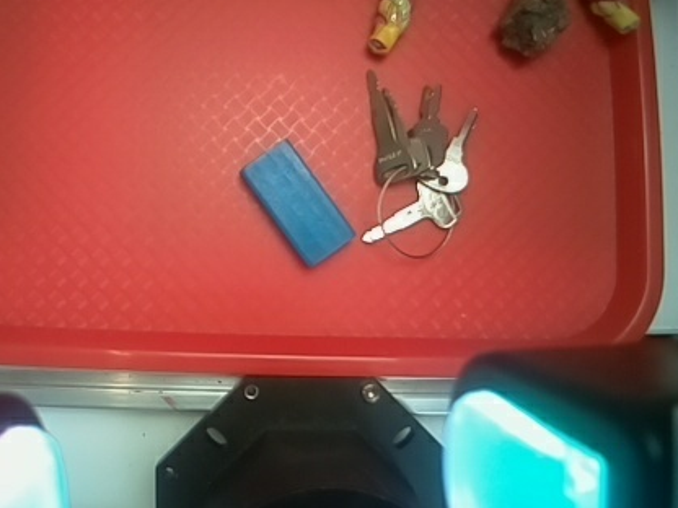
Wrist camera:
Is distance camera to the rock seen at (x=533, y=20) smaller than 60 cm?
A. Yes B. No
A

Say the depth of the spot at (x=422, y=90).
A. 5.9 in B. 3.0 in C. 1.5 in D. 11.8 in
D

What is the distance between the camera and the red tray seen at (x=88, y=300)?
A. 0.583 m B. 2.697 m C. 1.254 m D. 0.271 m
D

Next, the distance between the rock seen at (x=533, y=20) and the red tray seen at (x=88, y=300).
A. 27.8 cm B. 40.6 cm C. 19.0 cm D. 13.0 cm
A

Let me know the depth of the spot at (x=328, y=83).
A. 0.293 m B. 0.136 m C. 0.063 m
A

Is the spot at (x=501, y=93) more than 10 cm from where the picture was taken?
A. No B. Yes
B

